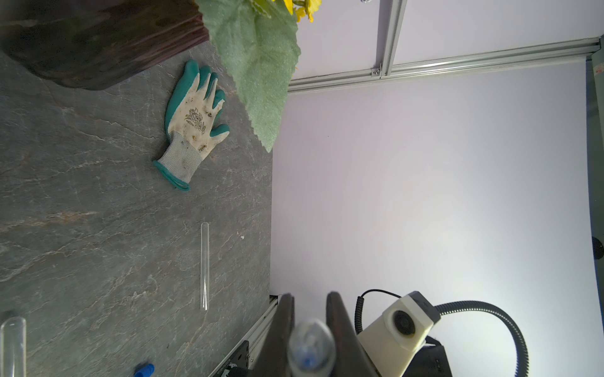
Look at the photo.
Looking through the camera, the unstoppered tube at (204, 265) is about 0.395 metres away.
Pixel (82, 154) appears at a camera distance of 0.225 metres.
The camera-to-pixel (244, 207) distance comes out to 0.550 metres.
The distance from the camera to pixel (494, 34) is 0.560 metres.
